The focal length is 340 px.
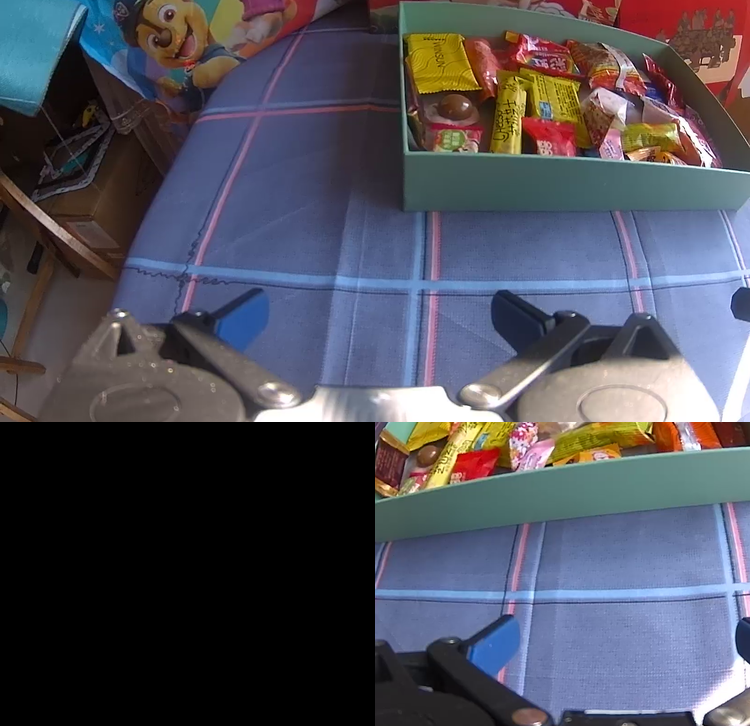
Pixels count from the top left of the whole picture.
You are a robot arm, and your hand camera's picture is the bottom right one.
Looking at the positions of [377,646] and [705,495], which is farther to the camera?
[705,495]

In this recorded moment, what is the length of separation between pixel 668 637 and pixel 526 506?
0.140 meters

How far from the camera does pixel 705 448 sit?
23.4cm

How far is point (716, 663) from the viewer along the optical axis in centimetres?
18.6

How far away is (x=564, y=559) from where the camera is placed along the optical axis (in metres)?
0.249

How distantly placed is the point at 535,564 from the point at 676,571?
0.103 meters

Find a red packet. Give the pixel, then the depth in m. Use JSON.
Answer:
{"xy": [473, 464], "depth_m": 0.287}

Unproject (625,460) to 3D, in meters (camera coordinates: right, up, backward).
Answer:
(0.039, 0.072, -0.202)

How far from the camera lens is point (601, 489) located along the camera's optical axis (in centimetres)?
23.0

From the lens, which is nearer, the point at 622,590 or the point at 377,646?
the point at 377,646

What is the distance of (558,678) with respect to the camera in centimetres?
21.1

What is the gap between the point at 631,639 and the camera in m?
0.209

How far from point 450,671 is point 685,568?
184 millimetres

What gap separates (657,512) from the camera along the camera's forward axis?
246 mm

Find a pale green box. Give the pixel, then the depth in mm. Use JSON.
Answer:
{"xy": [568, 498], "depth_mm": 240}

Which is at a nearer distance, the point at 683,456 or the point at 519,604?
the point at 683,456

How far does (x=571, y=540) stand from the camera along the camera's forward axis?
10.00 inches

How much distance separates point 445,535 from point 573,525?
4.69 inches

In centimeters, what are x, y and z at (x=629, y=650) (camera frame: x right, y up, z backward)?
(4.1, -5.0, -20.6)
